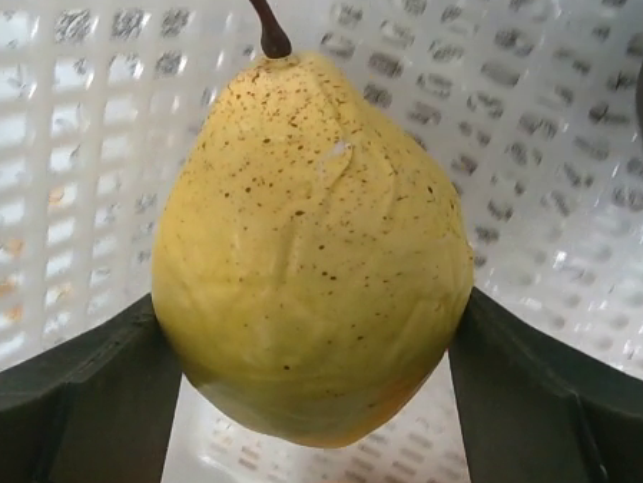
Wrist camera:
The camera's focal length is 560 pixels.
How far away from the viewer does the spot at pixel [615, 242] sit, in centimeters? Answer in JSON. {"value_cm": 16.8}
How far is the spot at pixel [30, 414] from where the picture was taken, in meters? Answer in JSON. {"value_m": 0.070}
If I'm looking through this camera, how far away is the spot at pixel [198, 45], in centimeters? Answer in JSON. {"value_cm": 14.4}
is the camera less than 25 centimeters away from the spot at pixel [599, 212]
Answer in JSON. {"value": true}
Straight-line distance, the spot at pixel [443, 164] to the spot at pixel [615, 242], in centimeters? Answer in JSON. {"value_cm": 5.6}
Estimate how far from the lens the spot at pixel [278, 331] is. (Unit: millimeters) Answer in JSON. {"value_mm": 100}
